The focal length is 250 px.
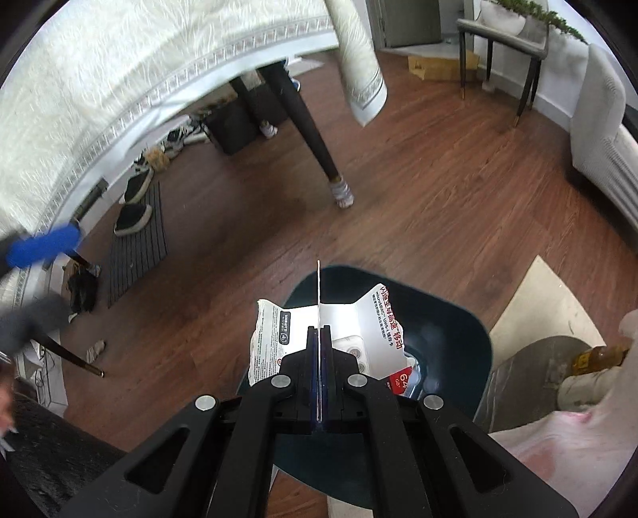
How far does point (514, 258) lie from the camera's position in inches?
18.72

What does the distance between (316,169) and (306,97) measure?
0.639m

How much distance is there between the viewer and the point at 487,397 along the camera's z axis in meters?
0.274

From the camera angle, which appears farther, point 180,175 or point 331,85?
point 331,85

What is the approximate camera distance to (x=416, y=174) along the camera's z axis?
0.654m

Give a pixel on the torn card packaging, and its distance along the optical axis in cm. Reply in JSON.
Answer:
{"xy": [319, 314], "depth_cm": 14.8}

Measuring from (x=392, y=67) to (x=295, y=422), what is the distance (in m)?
1.739

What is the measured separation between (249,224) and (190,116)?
0.581m

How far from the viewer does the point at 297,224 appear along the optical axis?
0.661m

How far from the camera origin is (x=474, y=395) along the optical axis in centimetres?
18.2

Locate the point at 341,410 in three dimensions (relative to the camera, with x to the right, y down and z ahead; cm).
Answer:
(0.7, 4.6, 7.0)

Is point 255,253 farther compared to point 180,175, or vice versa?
point 180,175

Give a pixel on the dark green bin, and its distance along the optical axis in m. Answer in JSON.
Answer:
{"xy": [458, 318], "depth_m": 0.224}

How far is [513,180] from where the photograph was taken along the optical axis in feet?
1.878

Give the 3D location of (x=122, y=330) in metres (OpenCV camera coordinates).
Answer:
(-0.700, 0.220, 0.648)

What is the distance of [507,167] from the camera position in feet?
1.963

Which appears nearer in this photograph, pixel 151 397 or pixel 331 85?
pixel 151 397

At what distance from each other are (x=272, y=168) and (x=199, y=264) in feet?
1.348

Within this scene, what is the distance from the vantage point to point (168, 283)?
0.680 m
